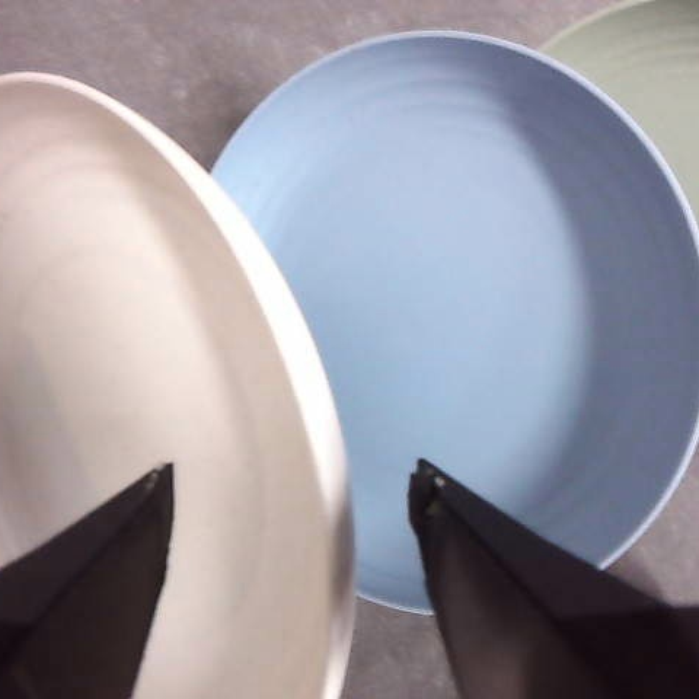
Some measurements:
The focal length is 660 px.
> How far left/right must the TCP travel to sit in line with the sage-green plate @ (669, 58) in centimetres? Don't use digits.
right by seventeen centimetres
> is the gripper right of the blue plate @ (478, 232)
no
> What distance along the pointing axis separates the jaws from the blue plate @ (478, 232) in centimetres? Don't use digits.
twelve centimetres
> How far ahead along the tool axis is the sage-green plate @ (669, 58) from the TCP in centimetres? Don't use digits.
twenty-two centimetres
